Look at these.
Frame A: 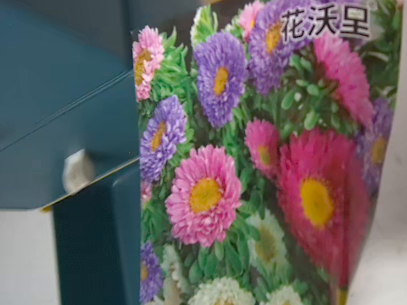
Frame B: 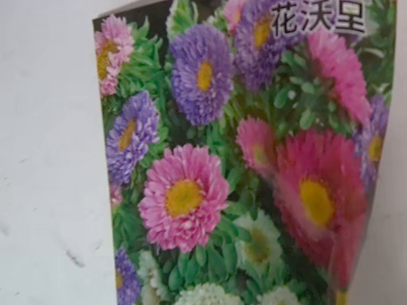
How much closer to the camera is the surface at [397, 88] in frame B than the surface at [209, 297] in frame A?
2.3 cm.
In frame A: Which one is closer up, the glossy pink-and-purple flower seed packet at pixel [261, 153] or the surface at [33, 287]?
The glossy pink-and-purple flower seed packet at pixel [261, 153].
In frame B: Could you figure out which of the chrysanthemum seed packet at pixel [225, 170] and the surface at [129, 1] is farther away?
The surface at [129, 1].
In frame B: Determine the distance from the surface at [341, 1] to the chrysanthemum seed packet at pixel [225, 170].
5.7 cm.
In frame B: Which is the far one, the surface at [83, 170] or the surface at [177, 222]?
The surface at [83, 170].
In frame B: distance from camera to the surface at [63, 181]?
15.9 cm.
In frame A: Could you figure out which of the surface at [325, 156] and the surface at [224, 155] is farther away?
The surface at [224, 155].
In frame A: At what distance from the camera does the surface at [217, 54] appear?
13.4 cm.
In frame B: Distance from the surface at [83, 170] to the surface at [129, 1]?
5.9 cm.
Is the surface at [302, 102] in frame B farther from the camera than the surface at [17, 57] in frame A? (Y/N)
N.
